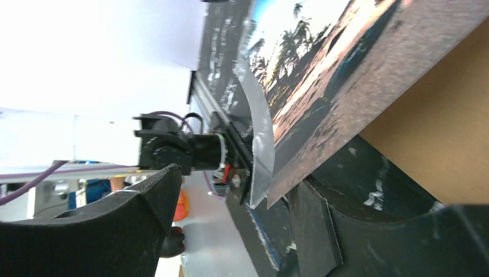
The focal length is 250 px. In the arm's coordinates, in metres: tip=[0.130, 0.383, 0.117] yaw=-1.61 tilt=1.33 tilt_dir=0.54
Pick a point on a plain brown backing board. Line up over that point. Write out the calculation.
Plain brown backing board: pixel (428, 133)
Going straight down, the gripper lands at: (357, 167)
Offset right in the picture ≈ 0.053 m
Offset up in the picture ≈ 0.021 m
Picture right, in the arm's axes = (cos(yaw), sin(yaw)) = (cos(-1.61), sin(-1.61)) = (-0.039, -0.999)
Picture up, in the arm's axes = (-sin(yaw), cos(yaw)) = (0.999, -0.039)
Move = offset right × picture right + offset up × picture up = 0.053 × (-0.039, -0.999) + 0.021 × (0.999, -0.039) = (0.019, -0.054) m
New position = tip + move = (0.130, 0.383) + (0.019, -0.054) = (0.149, 0.329) m
Length of the move = √(0.019² + (-0.054)²) = 0.057 m
Already lined up (within 0.02 m)? 0.057 ≥ 0.02, so no
